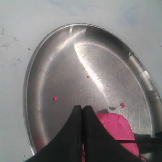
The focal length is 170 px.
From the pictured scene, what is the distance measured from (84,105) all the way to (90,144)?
5.70 inches

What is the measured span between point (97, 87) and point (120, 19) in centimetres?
20.9

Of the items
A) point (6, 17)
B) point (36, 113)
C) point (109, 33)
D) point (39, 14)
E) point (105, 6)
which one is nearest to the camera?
point (36, 113)

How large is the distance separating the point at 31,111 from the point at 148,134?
194 mm

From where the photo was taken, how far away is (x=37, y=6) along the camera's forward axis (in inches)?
9.45

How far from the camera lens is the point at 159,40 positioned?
0.46m

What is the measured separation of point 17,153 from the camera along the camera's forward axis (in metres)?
0.16

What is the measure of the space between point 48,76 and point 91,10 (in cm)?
18.6

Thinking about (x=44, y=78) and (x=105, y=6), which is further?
(x=105, y=6)

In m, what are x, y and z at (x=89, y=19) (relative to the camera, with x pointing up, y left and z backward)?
(0.115, -0.017, -0.304)

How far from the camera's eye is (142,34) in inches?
16.00

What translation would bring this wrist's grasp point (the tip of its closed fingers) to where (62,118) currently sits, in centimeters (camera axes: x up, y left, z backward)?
(-1.7, 2.3, -7.1)

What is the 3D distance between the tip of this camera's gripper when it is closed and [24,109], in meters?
0.07

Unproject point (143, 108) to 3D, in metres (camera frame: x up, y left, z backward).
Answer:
(-0.046, -0.107, -0.290)

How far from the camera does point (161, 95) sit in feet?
1.15

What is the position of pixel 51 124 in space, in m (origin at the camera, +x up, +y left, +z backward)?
(-0.046, 0.032, -0.181)

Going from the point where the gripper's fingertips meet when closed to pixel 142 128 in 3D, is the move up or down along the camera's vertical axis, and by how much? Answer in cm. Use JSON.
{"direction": "down", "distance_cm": 4.7}

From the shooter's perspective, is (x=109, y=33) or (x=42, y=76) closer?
(x=42, y=76)

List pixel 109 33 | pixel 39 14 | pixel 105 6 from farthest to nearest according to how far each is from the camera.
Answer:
pixel 105 6 > pixel 109 33 > pixel 39 14

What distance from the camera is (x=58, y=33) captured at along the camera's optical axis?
23.0 cm

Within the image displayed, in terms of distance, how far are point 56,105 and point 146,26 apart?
0.36 meters

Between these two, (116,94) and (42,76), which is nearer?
(42,76)

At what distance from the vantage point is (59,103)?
197 millimetres

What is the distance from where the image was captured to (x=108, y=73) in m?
0.27

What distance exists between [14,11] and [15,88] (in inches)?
4.18

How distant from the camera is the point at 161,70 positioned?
0.40m

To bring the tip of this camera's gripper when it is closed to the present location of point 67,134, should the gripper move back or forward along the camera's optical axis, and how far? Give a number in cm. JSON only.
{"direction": "back", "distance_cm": 4.1}
